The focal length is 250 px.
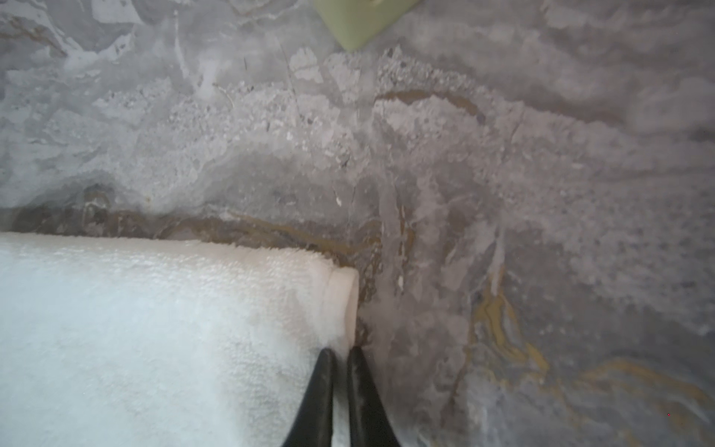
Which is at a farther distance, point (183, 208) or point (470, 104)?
point (183, 208)

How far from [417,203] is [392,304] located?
3.7 centimetres

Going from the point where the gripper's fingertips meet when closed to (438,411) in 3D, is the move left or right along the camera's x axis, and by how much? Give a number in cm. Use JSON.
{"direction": "right", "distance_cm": 3.7}

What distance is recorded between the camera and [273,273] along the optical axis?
0.098 m

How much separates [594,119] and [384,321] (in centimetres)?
9.6

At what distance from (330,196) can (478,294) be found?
64 mm

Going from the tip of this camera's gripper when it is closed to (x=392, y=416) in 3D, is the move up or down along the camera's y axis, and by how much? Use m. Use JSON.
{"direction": "down", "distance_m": 0.019}

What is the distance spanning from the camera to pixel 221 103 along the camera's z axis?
0.365 ft

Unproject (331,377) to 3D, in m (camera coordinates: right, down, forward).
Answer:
(-0.003, 0.046, 0.078)

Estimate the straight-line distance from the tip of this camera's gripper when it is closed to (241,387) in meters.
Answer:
0.041

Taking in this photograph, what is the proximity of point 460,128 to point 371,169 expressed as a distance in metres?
0.035

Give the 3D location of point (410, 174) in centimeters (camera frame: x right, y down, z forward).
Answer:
(2.6, -1.6, 9.4)

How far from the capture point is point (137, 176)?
0.121m

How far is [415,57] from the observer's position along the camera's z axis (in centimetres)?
9.4

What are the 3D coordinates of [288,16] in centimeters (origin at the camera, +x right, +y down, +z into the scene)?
(-2.2, -7.9, 10.5)

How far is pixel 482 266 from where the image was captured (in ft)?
0.291

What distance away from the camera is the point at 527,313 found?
86 millimetres

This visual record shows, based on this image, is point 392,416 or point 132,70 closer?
point 392,416

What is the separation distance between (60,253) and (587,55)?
0.737ft

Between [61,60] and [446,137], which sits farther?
[61,60]

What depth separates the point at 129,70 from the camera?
12.2 centimetres

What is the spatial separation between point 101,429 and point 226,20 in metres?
0.182

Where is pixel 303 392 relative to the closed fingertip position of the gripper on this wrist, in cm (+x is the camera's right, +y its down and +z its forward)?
(-1.3, 1.2, 0.2)

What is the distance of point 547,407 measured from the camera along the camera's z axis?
8.4cm

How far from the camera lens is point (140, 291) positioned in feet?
0.353
